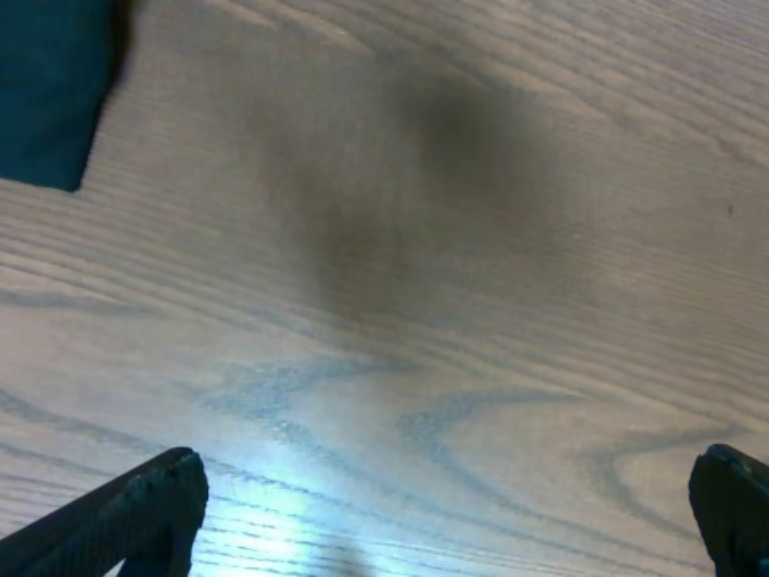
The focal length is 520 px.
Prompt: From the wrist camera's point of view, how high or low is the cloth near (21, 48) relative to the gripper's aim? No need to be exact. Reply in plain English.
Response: Nudge it 3 in up.

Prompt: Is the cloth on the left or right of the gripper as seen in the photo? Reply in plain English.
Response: Left, as far as I can tell.

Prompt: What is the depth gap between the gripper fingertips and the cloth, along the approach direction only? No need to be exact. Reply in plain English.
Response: Roughly 8 in ahead of the tips.

